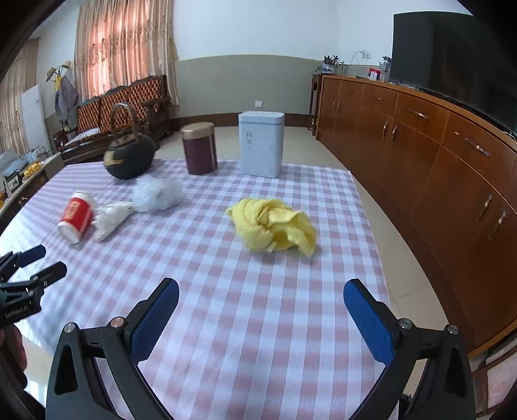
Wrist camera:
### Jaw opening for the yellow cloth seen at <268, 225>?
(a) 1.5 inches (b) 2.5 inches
(b) 2.5 inches

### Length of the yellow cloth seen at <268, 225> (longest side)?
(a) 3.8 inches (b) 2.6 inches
(a) 3.8 inches

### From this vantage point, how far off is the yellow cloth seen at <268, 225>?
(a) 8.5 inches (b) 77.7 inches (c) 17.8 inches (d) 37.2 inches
(a) 8.5 inches

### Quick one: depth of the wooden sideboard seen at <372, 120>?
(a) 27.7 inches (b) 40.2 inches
(b) 40.2 inches

